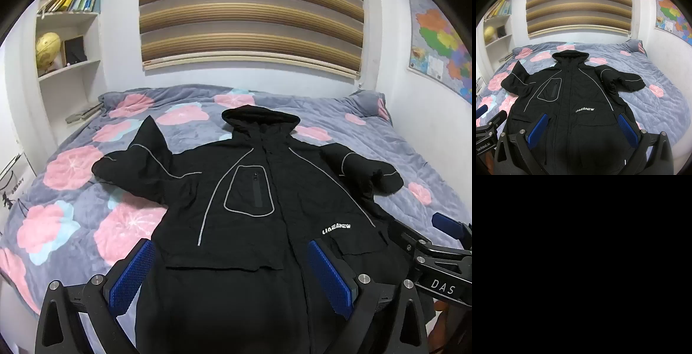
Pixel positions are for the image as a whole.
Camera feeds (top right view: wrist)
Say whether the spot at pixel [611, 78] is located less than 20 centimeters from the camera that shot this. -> no
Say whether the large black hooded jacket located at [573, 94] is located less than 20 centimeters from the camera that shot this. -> no
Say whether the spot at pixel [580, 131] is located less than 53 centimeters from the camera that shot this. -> yes
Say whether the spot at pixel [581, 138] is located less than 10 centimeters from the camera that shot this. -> no
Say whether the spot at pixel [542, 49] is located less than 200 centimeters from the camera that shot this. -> yes
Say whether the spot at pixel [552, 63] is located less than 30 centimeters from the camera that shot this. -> no
